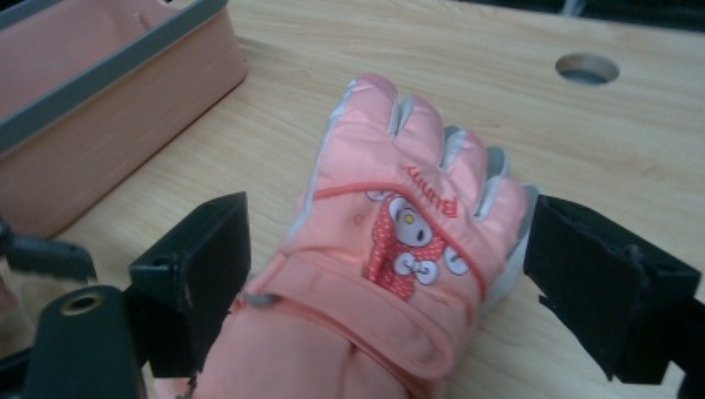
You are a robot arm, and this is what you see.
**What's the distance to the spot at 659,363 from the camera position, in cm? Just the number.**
6.0

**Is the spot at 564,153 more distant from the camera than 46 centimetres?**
Nope

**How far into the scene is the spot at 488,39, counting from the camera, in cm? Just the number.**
36.4

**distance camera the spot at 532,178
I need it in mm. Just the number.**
249

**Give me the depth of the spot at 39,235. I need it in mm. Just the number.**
261

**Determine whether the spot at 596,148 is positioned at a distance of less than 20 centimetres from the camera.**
Nope

